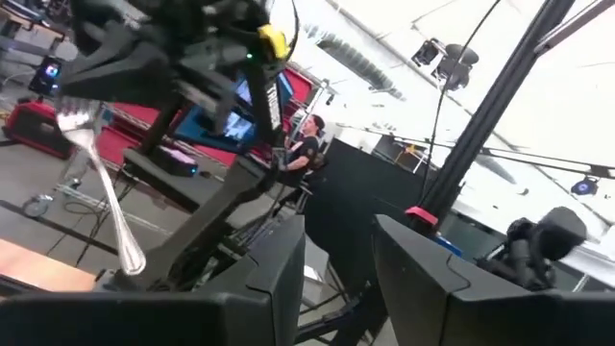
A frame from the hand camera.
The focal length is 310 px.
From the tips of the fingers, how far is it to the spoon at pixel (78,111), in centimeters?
25.5
